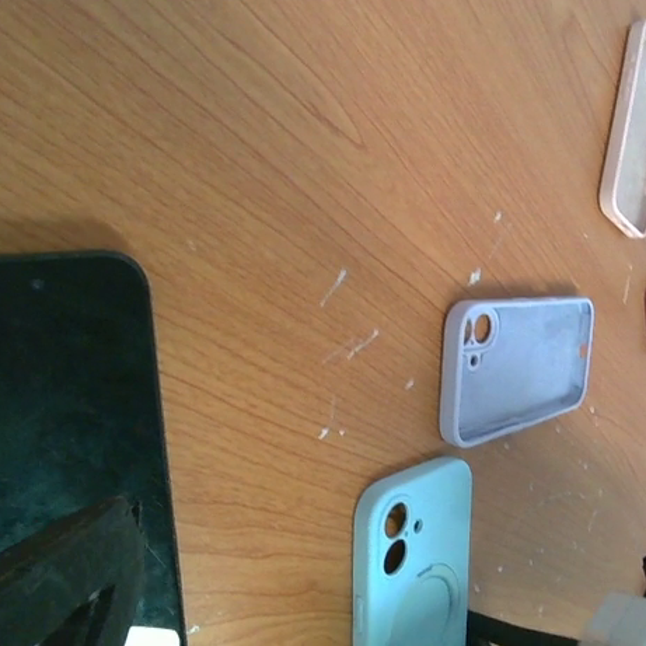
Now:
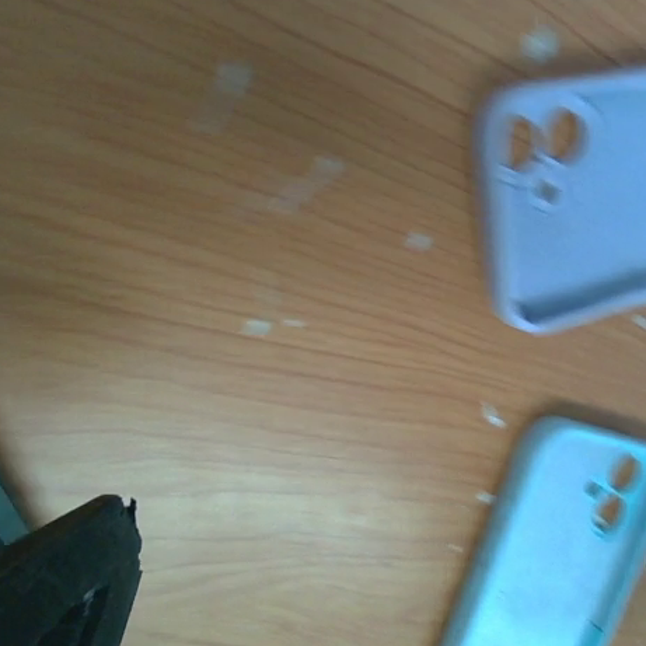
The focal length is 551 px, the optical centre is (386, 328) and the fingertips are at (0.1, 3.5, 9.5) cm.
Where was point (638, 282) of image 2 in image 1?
[509, 419]
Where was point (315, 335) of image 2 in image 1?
[352, 441]
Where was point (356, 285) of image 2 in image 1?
[377, 409]
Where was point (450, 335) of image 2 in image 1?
[417, 446]
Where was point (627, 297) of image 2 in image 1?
[504, 428]
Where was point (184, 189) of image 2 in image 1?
[306, 340]
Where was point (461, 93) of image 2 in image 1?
[442, 300]
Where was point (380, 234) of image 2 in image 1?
[393, 378]
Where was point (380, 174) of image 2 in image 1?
[398, 341]
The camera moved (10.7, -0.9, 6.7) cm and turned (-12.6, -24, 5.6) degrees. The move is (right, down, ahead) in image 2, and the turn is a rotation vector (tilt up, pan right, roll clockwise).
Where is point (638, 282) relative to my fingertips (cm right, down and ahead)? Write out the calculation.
Match in image 1: (509, 419)
Lens distortion: small
Without the rotation = (509, 419) rotated by (12.6, 24, -5.6) degrees = (797, 274)
Disparity in x = 797 − 638 = 159 px
Pixels from centre = 797 − 386 = 411 px
Depth = (focal length × move right − pixels from centre × move ahead) ÷ disparity = (551 × 10.7 − 411 × 6.7) ÷ 159 = (5895.7 − 2753.7) ÷ 159 = 3142 ÷ 159 = 19.8 cm
Right of the camera = (x − centre x) × depth ÷ focal length = (638 − 386) × 19.8 ÷ 551 = 9.1 cm
Down from the camera = (y − centre y) × depth ÷ focal length = (282 − 328) × 19.8 ÷ 551 = -1.7 cm
Offset = (right, down, depth) − fingertips = (9.1, -1.7, 19.8) − (0.1, 3.5, 9.5) = (9.0, -5.2, 10.3) cm
Between the fingers? no
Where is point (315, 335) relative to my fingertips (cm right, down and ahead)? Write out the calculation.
Match in image 1: (352, 441)
Lens distortion: small
Without the rotation = (352, 441) rotated by (12.6, 24, -5.6) degrees = (596, 311)
Disparity in x = 596 − 315 = 281 px
Pixels from centre = 596 − 386 = 210 px
Depth = (focal length × move right − pixels from centre × move ahead) ÷ disparity = (551 × 10.7 − 210 × 6.7) ÷ 281 = (5895.7 − 1407) ÷ 281 = 4488.7 ÷ 281 = 16.0 cm
Right of the camera = (x − centre x) × depth ÷ focal length = (315 − 386) × 16.0 ÷ 551 = -2.1 cm
Down from the camera = (y − centre y) × depth ÷ focal length = (335 − 328) × 16.0 ÷ 551 = 0.2 cm
Offset = (right, down, depth) − fingertips = (-2.1, 0.2, 16.0) − (0.1, 3.5, 9.5) = (-2.2, -3.3, 6.5) cm
Between the fingers? no
